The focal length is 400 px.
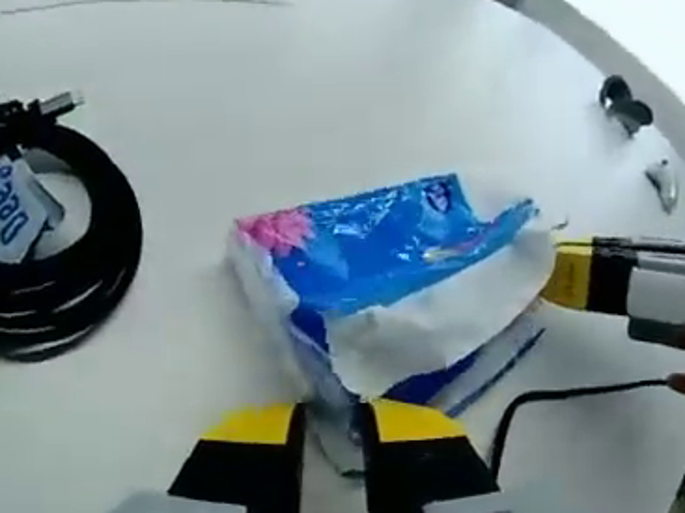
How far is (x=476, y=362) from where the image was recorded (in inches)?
6.52

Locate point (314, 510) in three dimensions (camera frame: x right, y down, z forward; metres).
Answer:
(-0.008, 0.086, 0.115)

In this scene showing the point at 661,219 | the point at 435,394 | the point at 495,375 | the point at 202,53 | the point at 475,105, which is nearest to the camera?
the point at 435,394

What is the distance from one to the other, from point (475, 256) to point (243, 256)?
0.084 meters

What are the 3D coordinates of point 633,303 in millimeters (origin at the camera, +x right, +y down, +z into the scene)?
(125, 22, 136)

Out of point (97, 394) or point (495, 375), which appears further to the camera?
point (495, 375)

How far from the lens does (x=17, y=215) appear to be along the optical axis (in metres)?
0.118

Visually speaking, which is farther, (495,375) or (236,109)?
(236,109)

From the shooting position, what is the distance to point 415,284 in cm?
12.8

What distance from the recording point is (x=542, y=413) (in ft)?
0.559

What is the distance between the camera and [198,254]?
157 millimetres

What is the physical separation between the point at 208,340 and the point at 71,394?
55 millimetres

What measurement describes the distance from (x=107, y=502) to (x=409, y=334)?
0.365 ft

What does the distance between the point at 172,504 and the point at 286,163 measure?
0.177 metres

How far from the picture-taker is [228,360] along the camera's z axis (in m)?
0.136

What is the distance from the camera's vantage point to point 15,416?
0.299ft

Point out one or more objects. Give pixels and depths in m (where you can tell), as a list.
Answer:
- white table (301, 56): 0.292 m
- blue tissue pack (385, 271)
- coiled black cable (21, 234)

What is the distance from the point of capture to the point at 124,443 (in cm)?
10.5
